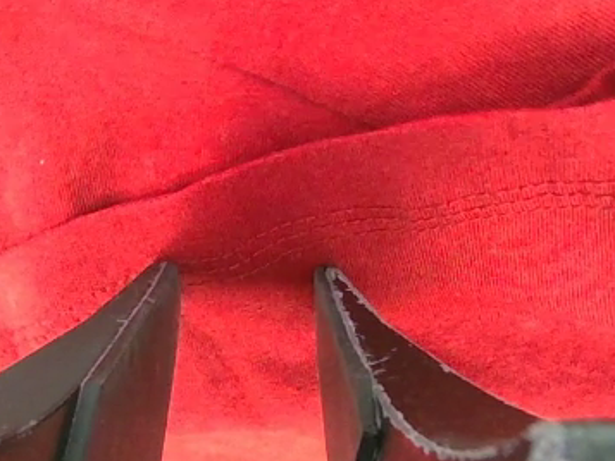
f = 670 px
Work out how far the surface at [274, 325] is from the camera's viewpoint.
It's roughly 154 mm from the lens.
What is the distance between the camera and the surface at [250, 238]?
That's 143 mm.
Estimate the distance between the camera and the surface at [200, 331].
I'd say 153 mm.
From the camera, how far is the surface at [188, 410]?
161 mm from the camera.
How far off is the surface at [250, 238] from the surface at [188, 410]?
approx 47 mm
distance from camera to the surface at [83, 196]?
Close to 143 mm.
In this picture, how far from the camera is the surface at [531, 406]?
About 164 mm from the camera.
